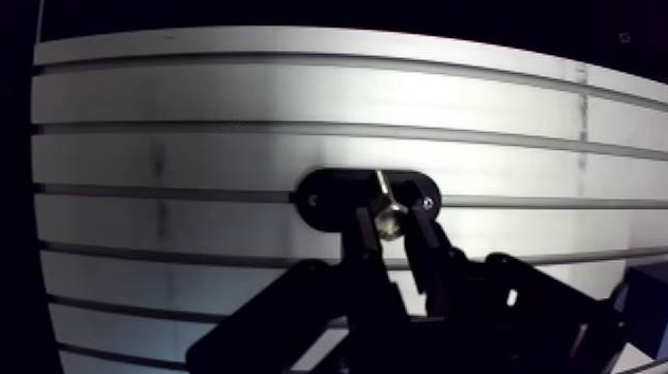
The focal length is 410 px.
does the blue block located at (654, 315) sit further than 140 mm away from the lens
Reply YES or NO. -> YES
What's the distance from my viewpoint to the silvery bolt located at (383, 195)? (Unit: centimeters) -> 19 cm
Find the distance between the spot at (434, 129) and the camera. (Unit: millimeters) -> 296 mm
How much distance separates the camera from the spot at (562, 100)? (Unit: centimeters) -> 30 cm
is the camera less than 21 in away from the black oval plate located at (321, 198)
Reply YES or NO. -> YES
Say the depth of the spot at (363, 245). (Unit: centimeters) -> 15 cm
